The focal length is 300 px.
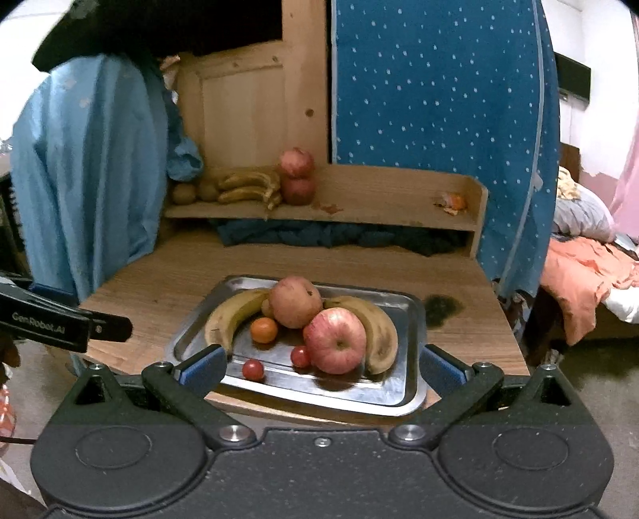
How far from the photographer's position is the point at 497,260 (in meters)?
0.602

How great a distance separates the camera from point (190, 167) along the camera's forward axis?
1.924 feet

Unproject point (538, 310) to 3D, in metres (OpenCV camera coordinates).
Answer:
(0.987, 0.160, 1.116)

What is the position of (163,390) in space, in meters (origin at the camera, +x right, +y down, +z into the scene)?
(-0.043, 0.031, 0.068)

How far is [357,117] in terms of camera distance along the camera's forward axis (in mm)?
536

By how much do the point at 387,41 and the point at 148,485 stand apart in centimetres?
63.7

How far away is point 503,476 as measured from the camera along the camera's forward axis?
0.037m

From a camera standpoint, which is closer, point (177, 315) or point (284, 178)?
point (177, 315)

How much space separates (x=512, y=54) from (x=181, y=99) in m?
0.722

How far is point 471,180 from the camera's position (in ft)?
1.679

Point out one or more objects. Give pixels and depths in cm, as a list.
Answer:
- red apple [338,339]: 29.0 cm
- raised shelf [380,208]: 56.0 cm

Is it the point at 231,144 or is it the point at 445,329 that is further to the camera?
the point at 231,144

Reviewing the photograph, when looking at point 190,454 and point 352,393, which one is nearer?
point 190,454

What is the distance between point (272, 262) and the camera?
52.6 cm

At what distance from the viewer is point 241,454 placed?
0.048 m

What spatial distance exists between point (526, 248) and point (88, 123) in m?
0.915

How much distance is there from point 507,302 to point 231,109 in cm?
79.5

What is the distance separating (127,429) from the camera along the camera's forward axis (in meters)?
0.048
